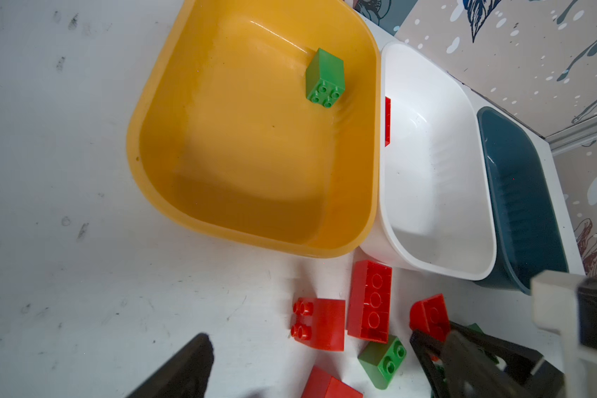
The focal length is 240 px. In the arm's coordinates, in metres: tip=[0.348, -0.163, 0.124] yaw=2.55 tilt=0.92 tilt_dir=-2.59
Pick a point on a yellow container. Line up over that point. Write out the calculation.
Yellow container: at (245, 147)
Going straight down, the gripper lands at: (254, 322)
Gap right in the picture: about -0.022 m
Gap up in the picture: about 0.139 m
Picture right, in the arm's axes = (cos(yaw), sin(yaw)) = (cos(2.55), sin(2.55)) = (-0.830, 0.558)
Picture up, in the arm's axes = (-sin(yaw), cos(yaw)) = (-0.558, -0.830)
Move = gap right * picture right + gap up * picture up = -0.022 * (-0.830, 0.558) + 0.139 * (-0.558, -0.830) = (-0.059, -0.128) m
New position = tip + move = (0.348, -0.163) + (-0.059, -0.128) = (0.289, -0.291) m
Length of the move = sqrt((-0.059)^2 + (-0.128)^2) = 0.141 m
Already lined up (within 0.02 m)? 0.141 >= 0.02, so no
